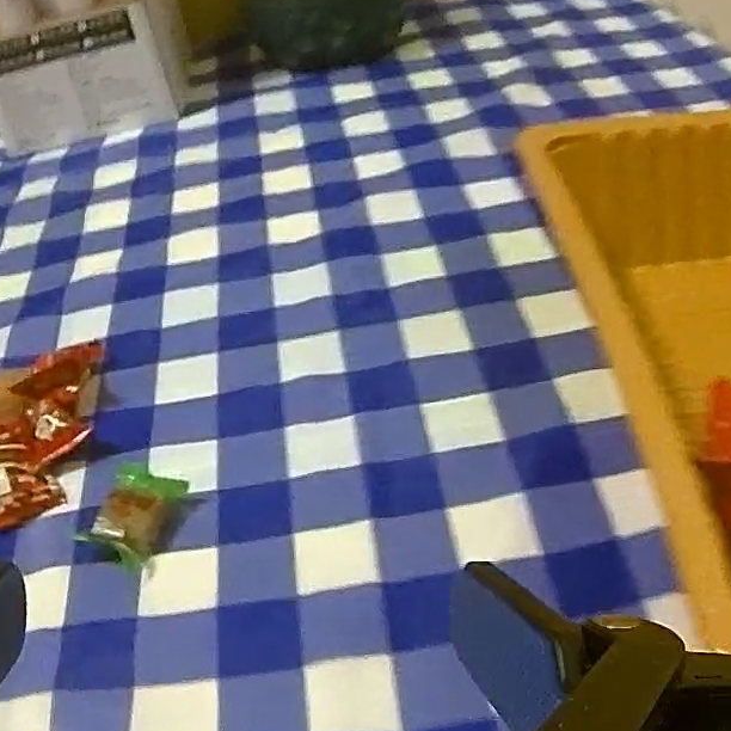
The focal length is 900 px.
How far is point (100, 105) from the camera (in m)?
0.600
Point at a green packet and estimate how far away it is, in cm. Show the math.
Location: (135, 518)
Endpoints: (112, 552), (156, 475)
Apparent span = √((156 − 112)² + (552 − 475)²) = 89 px
Real span ≈ 3.3 cm
Distance = focal length × real span ÷ apparent span = 900 × 3.3 ÷ 89 = 33.4 cm
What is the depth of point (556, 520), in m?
0.285
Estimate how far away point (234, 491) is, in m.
0.329
